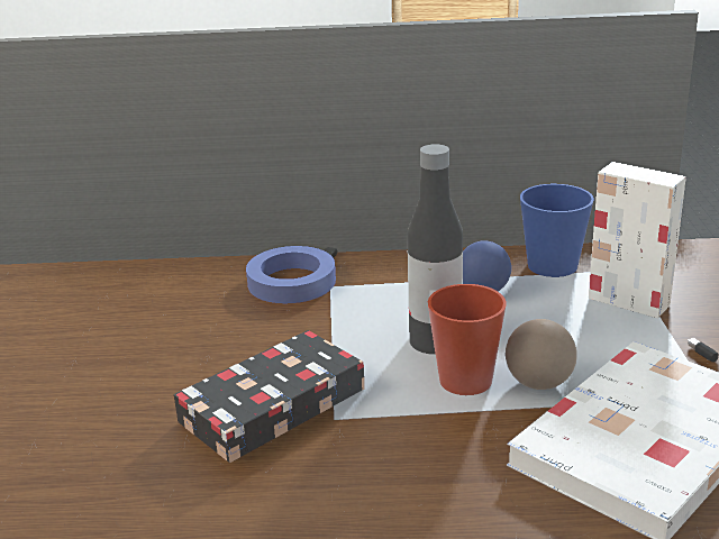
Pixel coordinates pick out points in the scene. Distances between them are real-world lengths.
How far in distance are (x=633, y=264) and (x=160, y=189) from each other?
825mm

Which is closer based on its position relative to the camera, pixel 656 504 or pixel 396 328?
pixel 656 504

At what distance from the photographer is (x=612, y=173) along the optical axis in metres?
1.073

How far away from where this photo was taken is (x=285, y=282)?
1.175 metres

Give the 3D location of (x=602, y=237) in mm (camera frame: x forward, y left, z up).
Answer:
(1110, -284, 37)

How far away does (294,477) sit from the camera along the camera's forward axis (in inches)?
34.70

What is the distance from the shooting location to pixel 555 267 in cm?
120.0

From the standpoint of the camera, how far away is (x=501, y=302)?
3.186 ft

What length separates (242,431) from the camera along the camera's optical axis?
35.45 inches

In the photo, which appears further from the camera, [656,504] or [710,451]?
[710,451]

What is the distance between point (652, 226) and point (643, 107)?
521 mm

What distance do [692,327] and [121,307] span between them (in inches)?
27.02

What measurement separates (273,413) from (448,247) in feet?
0.833

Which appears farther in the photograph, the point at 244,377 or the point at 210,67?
the point at 210,67

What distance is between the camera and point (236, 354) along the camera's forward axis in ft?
3.534

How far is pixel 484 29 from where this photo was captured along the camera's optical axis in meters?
1.467

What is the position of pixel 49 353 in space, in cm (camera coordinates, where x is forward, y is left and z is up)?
(109.6, 35.7, -9.7)

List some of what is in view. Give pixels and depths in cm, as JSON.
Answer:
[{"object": "bottle", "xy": [431, 244], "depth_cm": 99.6}, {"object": "box", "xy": [269, 394], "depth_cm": 94.0}, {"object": "ball", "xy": [540, 354], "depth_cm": 94.7}]
